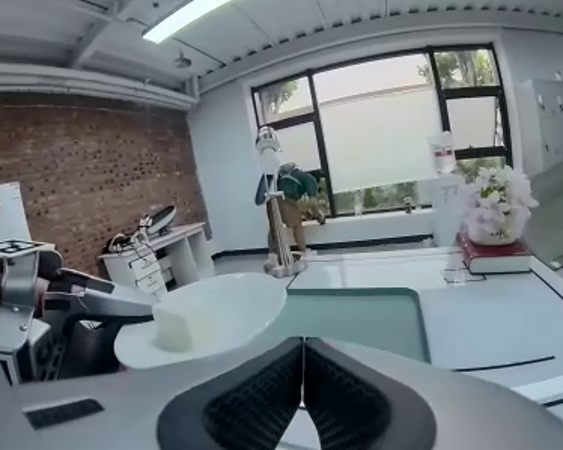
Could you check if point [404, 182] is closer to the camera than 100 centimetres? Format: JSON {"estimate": false}
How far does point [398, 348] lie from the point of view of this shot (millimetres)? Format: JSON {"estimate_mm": 298}
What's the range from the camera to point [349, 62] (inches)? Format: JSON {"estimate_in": 106.0}
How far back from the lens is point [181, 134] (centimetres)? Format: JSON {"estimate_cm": 345.1}
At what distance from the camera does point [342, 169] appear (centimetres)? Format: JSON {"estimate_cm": 311.6}
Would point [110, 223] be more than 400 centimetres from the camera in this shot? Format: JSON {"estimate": false}
